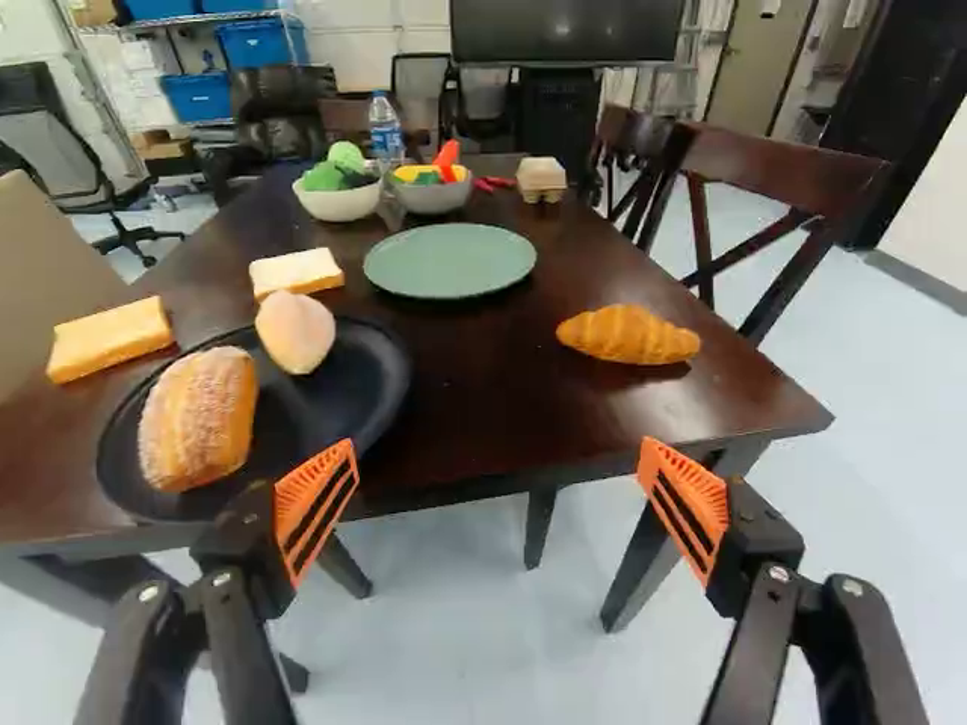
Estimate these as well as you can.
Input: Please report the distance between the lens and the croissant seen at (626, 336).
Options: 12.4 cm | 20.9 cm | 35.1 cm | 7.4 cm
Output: 35.1 cm
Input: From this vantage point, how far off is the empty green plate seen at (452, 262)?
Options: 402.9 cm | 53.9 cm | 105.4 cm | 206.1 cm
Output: 53.9 cm
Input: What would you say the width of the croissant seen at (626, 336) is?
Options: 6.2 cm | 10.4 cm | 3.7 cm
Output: 6.2 cm
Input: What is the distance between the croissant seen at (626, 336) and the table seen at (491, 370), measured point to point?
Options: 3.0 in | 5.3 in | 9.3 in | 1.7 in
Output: 5.3 in
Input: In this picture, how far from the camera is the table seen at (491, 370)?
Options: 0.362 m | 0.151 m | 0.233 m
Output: 0.362 m
